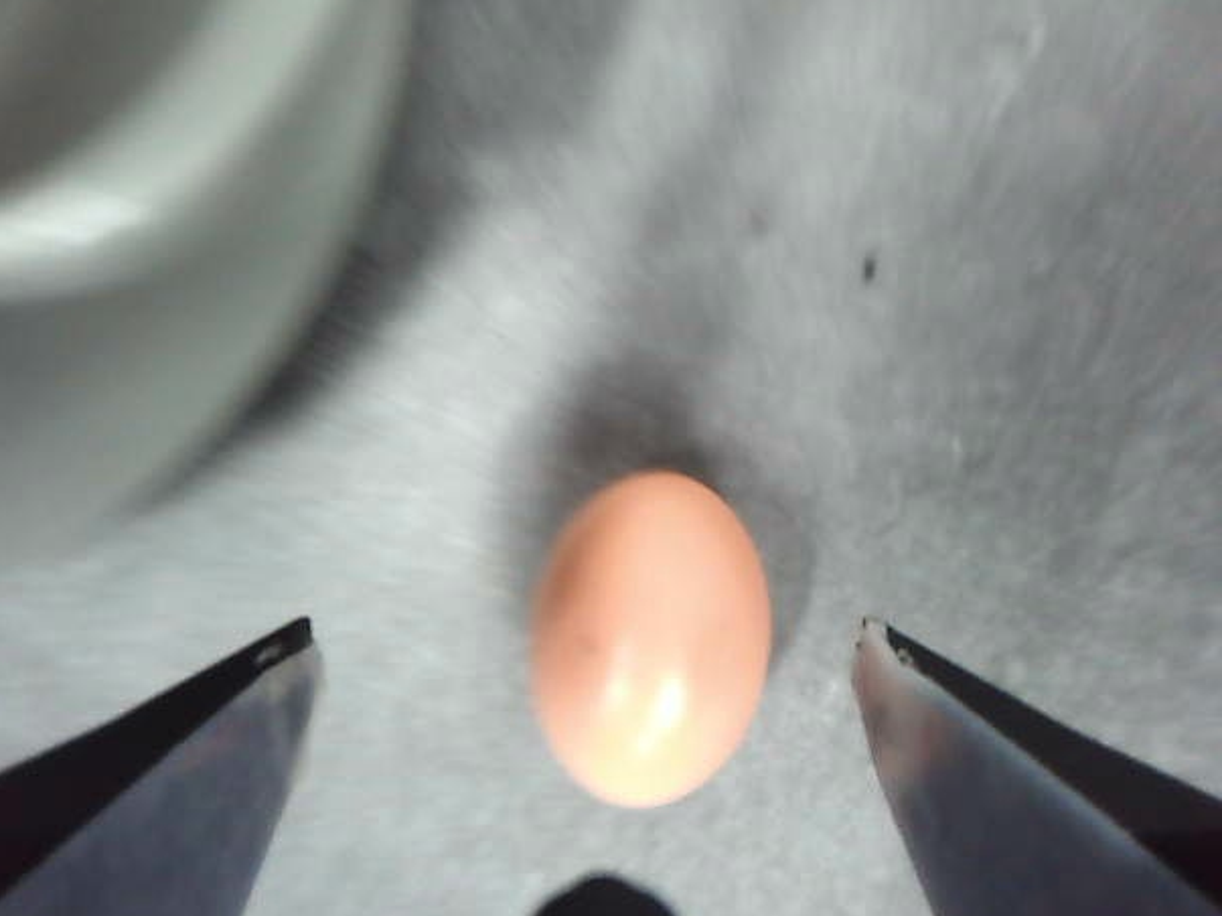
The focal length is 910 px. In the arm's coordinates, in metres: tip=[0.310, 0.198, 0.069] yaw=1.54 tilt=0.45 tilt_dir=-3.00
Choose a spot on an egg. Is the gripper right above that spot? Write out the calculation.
Egg: at (653, 635)
Going straight down, the gripper lands at: (599, 625)
Gap right in the image ≈ 0.010 m
Gap up in the image ≈ -0.001 m
Image right, in the arm's axes = (cos(yaw), sin(yaw)) = (cos(1.54), sin(1.54)) = (0.031, 1.000)
Image up, in the arm's axes = (-sin(yaw), cos(yaw)) = (-1.000, 0.031)
Move = gap right · image right + gap up · image up = 0.010 · (0.031, 1.000) + (-0.001) · (-1.000, 0.031) = (0.001, 0.010) m
Target = tip + move = (0.310, 0.198) + (0.001, 0.010) = (0.311, 0.208) m
Distance to move = √(0.001² + 0.010²) = 0.010 m
Lined up (within 0.02 m)? 0.010 < 0.02, so yes
